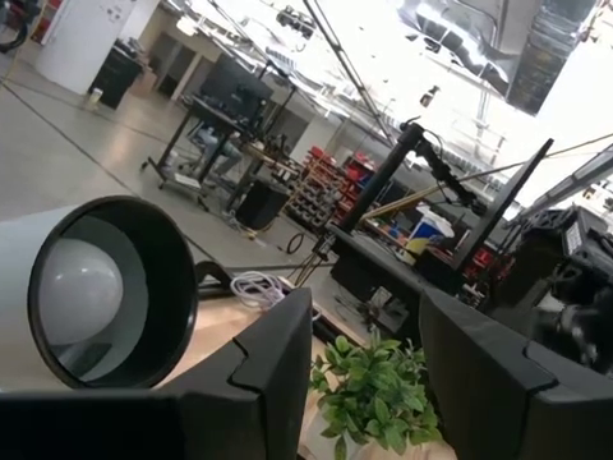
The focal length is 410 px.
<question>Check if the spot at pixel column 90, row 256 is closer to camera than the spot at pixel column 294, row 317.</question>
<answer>No</answer>
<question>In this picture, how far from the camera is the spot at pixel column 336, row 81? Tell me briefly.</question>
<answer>Close to 465.2 cm.</answer>
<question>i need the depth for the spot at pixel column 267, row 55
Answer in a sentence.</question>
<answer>Its depth is about 474.3 cm.</answer>
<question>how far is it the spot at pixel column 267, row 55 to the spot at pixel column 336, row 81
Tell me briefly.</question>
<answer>84.4 cm</answer>
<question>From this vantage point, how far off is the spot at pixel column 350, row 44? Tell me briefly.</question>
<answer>Maybe 436.5 cm.</answer>
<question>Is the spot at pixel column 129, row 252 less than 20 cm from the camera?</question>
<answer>No</answer>
